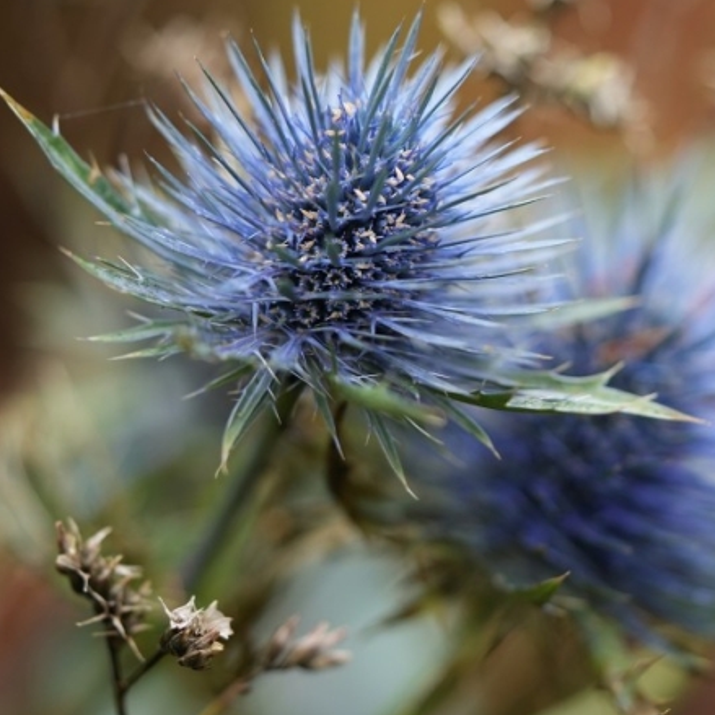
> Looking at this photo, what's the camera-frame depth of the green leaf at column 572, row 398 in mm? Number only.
105
